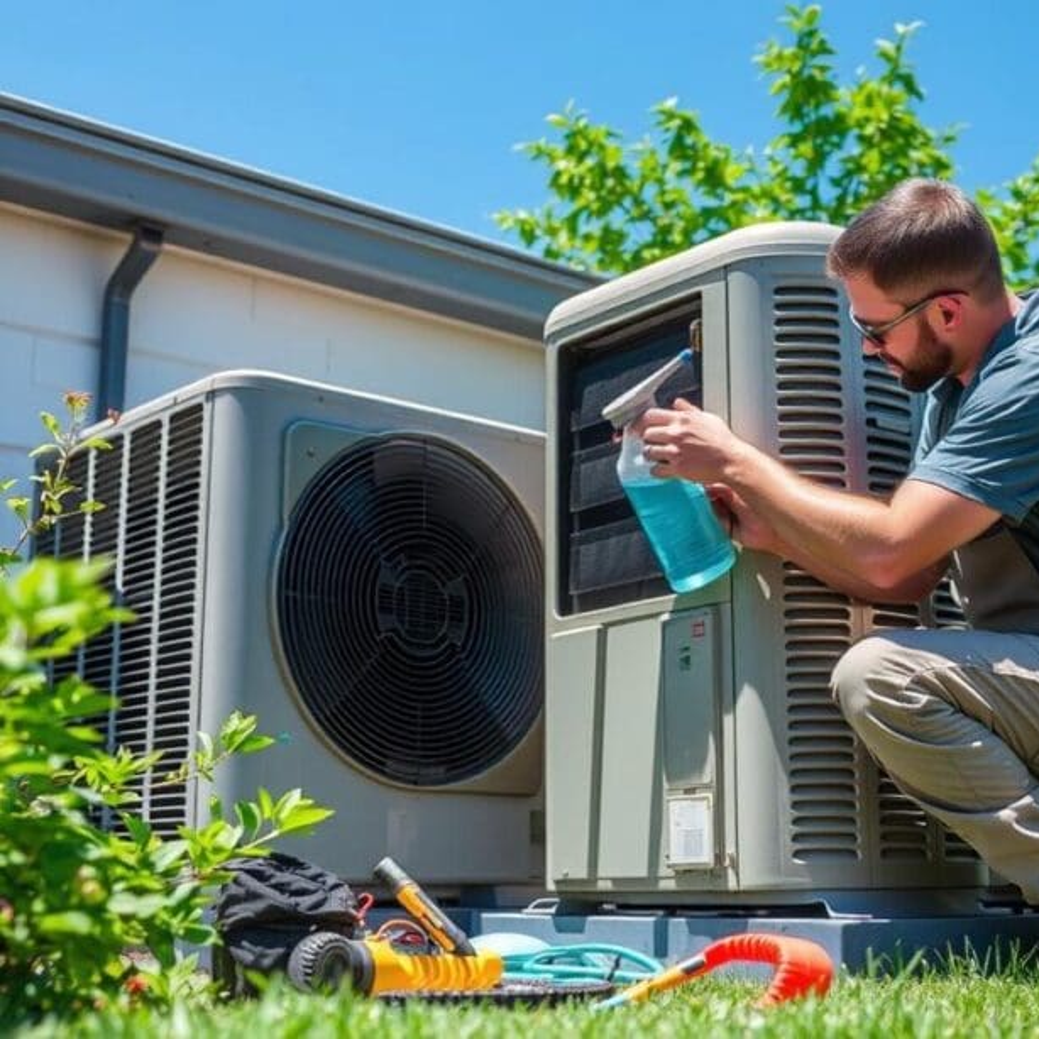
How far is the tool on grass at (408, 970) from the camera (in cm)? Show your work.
Edge pixels: (288, 959), (501, 978)
Actual size ≈ 28.9 cm
Size in the image = √((501 - 288)² + (978 - 959)²) = 214 px
Focal length ≈ 1680 px
Depth = focal length × actual size / size in the image = 1680 × 28.9 / 214 = 226.9 cm
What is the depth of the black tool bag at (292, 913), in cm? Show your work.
Edge pixels: (215, 924), (362, 924)
Actual size ≈ 20.5 cm
Size in the image = 362 - 215 = 147 px
Depth = focal length × actual size / size in the image = 1680 × 20.5 / 147 = 234.3 cm
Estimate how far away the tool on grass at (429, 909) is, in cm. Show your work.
Edge pixels: (378, 862), (467, 956)
Actual size ≈ 19.7 cm
Size in the image = √((467 - 378)² + (956 - 862)²) = 129 px
Depth = focal length × actual size / size in the image = 1680 × 19.7 / 129 = 256.6 cm
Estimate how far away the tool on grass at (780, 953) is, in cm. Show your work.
Edge pixels: (610, 997), (827, 992)
Actual size ≈ 26.3 cm
Size in the image = √((827 - 610)² + (997 - 992)²) = 217 px
Depth = focal length × actual size / size in the image = 1680 × 26.3 / 217 = 203.6 cm
